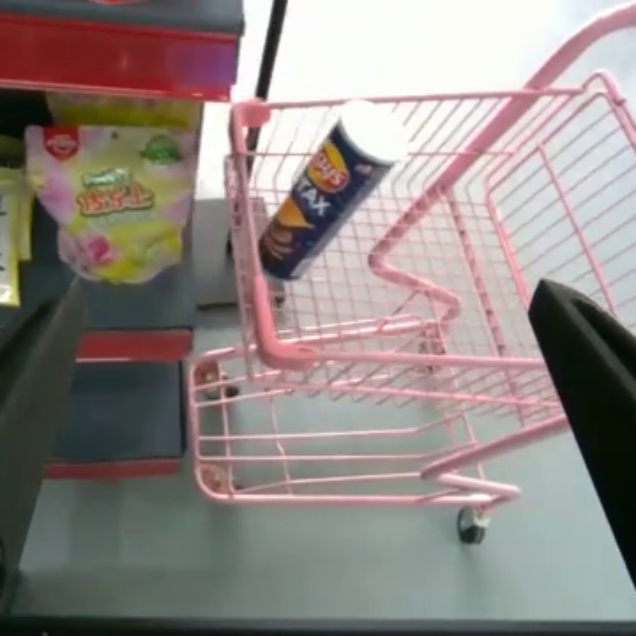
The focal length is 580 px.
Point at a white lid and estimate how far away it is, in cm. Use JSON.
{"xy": [371, 126], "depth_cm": 48.6}
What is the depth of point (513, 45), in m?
2.093
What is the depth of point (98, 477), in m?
1.084
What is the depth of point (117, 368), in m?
1.054
